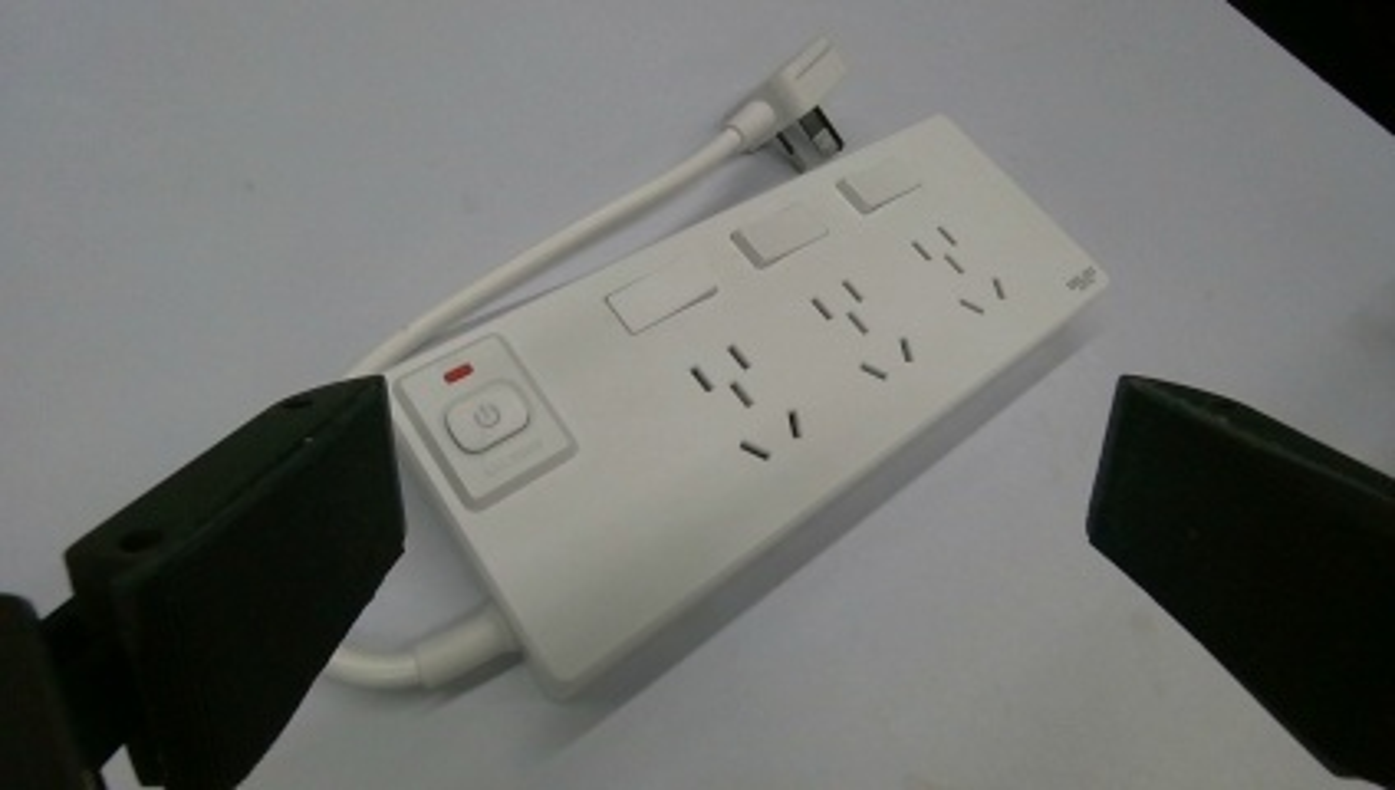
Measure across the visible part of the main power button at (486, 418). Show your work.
True span ≈ 1.8 cm
Edge pixels: (452, 436), (523, 400)
Span in pixels = √((523 - 452)² + (436 - 400)²) = 80 px
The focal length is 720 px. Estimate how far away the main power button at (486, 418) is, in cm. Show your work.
Depth = focal length × true span / span in pixels = 720 × 1.8 / 80 = 16.2 cm
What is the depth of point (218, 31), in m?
0.24
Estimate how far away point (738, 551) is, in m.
0.17
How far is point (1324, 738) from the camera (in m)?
0.07
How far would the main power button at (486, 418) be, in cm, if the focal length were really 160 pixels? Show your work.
Depth = focal length × true span / span in pixels = 160 × 1.8 / 80 = 3.6 cm
